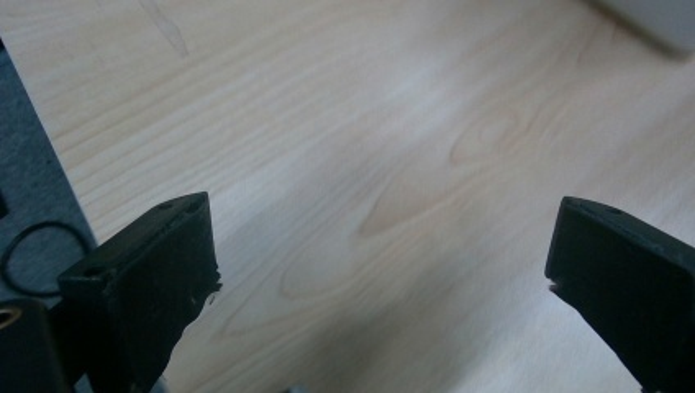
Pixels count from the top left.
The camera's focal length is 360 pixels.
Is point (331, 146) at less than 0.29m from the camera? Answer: yep
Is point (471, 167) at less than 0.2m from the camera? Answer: yep
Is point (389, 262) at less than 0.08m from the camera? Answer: nope
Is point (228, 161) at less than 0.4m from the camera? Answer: yep
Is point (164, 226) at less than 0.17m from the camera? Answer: yep
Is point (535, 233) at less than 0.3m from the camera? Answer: yep
